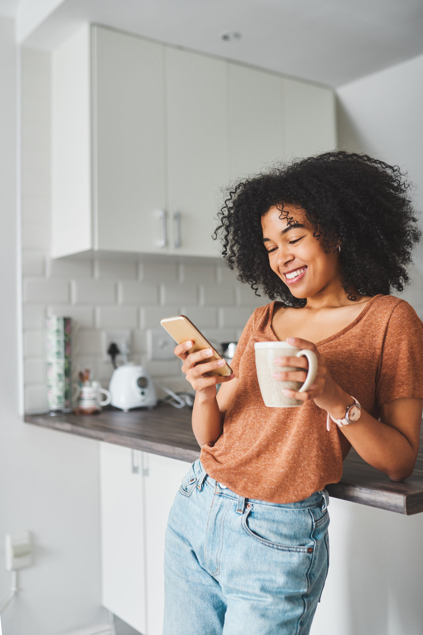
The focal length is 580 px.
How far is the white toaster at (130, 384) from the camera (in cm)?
218.8
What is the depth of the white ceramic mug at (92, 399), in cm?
210.4
